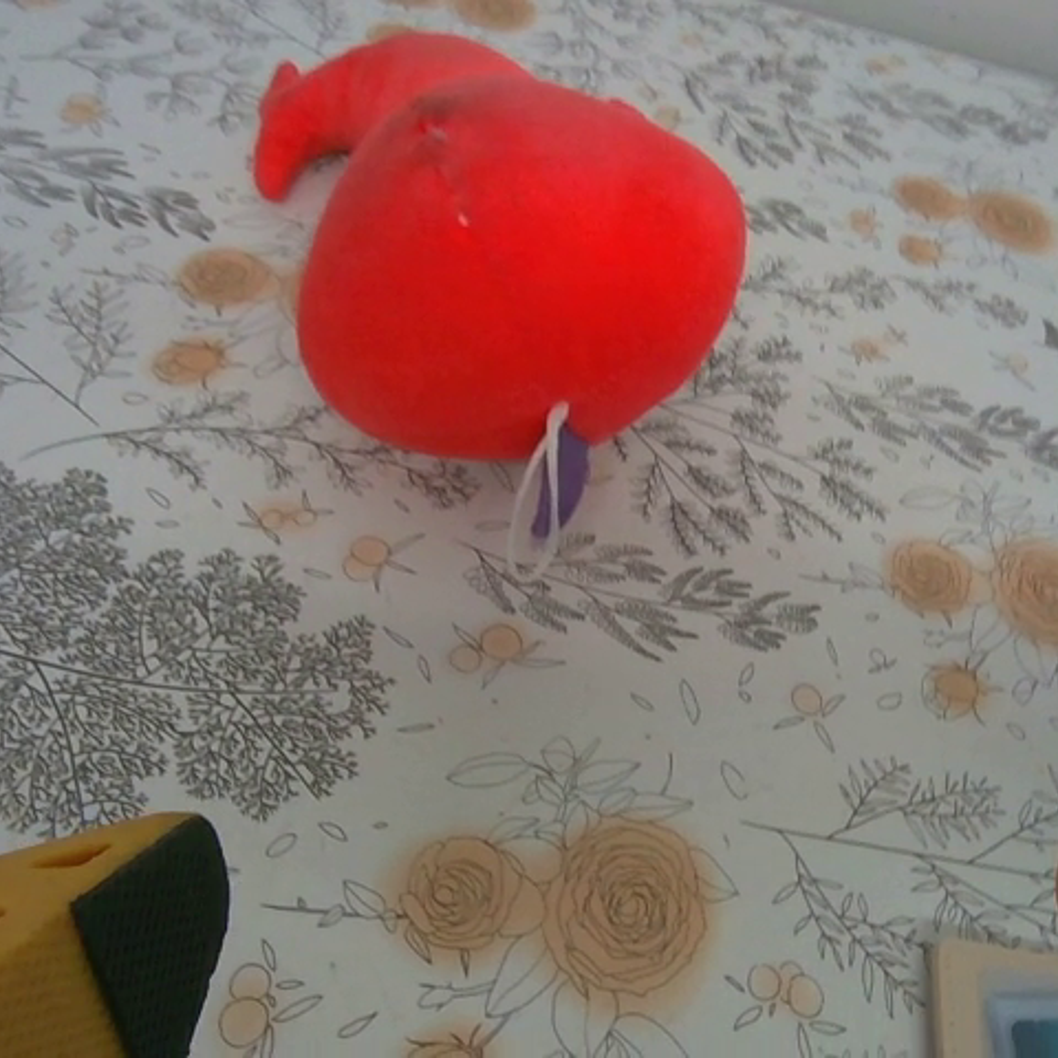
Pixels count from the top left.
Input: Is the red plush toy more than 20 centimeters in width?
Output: No.
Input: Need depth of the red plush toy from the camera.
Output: It's roughly 20.0 centimeters from the lens.
